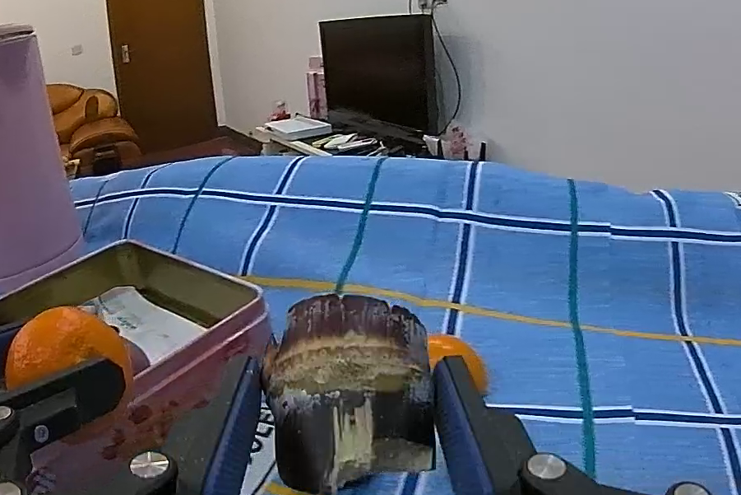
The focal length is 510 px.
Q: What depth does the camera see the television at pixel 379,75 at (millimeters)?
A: About 1932 mm
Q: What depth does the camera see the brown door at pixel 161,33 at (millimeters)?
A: About 3900 mm
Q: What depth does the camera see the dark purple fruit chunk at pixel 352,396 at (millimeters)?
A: About 100 mm
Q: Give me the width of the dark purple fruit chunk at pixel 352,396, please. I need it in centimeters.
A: About 3.9 cm
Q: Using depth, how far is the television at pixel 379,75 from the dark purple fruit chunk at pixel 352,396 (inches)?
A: About 77.1 in
